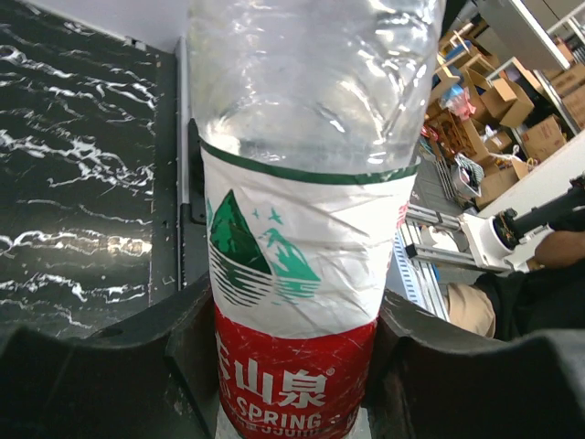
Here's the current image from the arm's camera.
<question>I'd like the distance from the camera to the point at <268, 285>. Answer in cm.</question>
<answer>About 7.6 centimeters from the camera.</answer>
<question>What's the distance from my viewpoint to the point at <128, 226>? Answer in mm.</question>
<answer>It's roughly 464 millimeters from the lens.</answer>
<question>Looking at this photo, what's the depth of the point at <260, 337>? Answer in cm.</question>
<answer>8.1 centimeters.</answer>
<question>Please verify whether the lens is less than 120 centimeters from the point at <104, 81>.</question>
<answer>Yes</answer>
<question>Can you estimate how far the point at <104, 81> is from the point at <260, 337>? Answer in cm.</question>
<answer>Somewhere around 59.9 centimeters.</answer>
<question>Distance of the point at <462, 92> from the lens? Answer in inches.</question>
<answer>The point at <462, 92> sits about 129.6 inches away.</answer>
